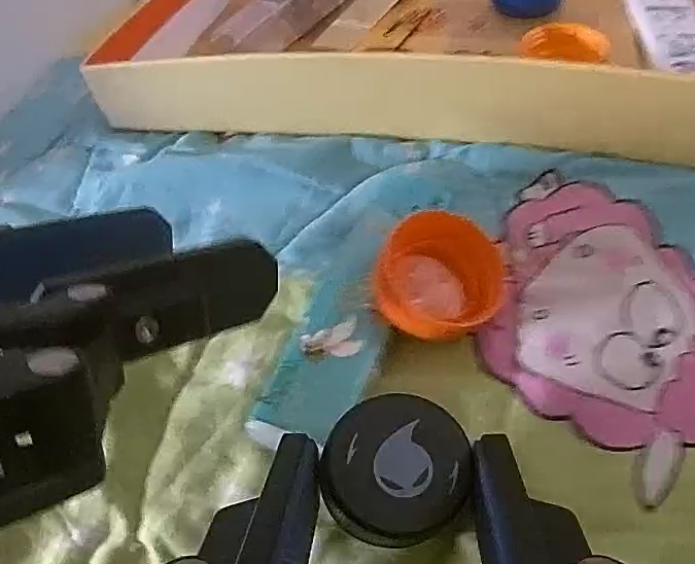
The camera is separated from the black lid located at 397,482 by 11.2 centimetres.
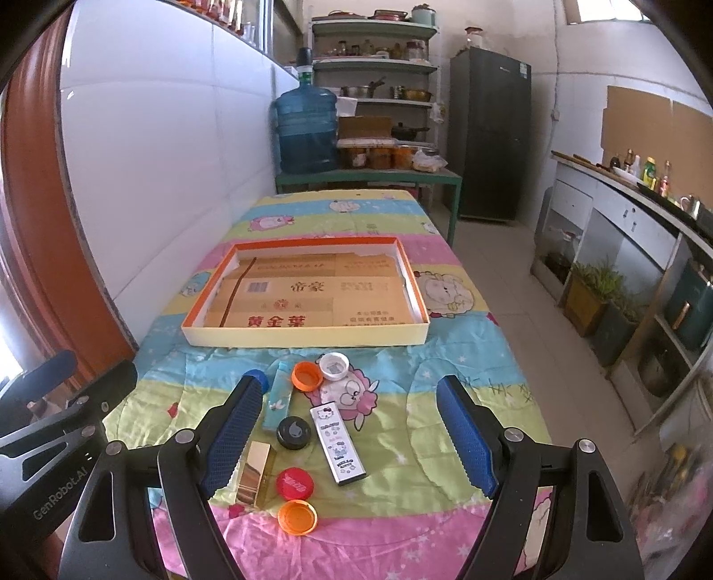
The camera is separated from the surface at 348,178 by 106.7 centimetres.
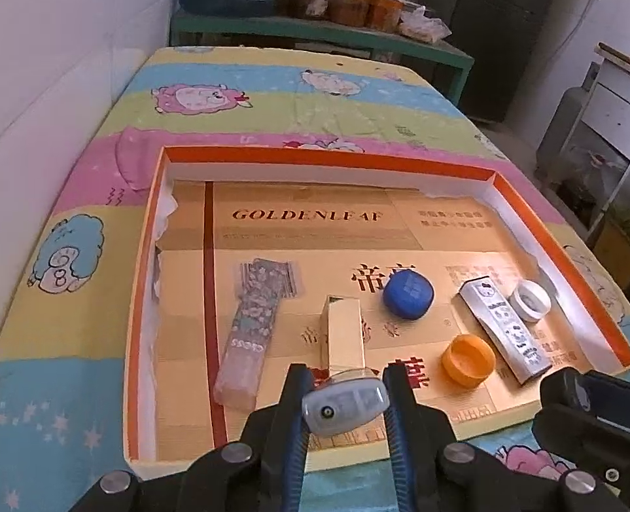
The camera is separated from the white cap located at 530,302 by 25.6 centimetres.
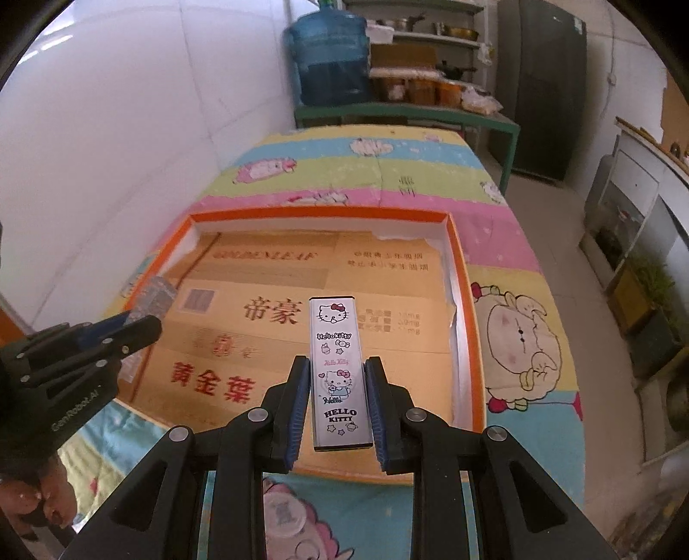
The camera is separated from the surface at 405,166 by 38.1 centimetres.
